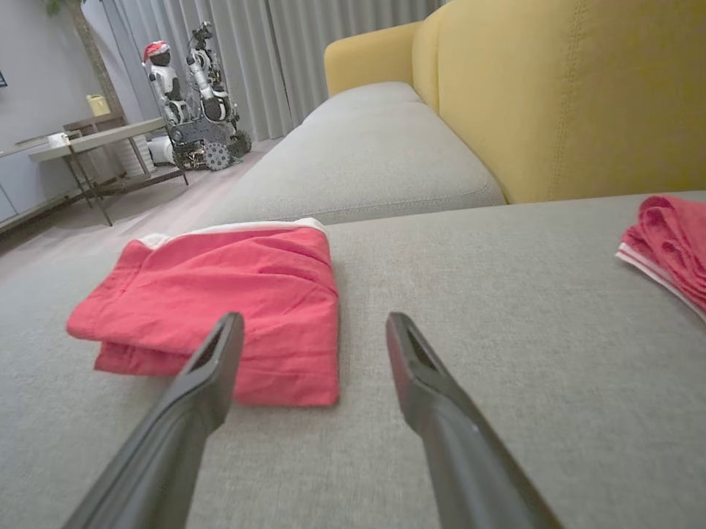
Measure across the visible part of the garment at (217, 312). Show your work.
Actual size ≈ 16.6 cm
Edge pixels: (72, 312), (337, 312)
Size in pixels = 337 − 72 = 265 px
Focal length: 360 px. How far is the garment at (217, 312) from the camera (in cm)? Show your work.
Distance = focal length × actual size ÷ size in pixels = 360 × 16.6 ÷ 265 = 22.6 cm
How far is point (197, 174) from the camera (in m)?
2.788
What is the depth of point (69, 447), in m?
0.216
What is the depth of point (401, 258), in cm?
31.4
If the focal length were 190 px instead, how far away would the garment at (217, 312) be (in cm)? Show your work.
Distance = focal length × actual size ÷ size in pixels = 190 × 16.6 ÷ 265 = 11.9 cm
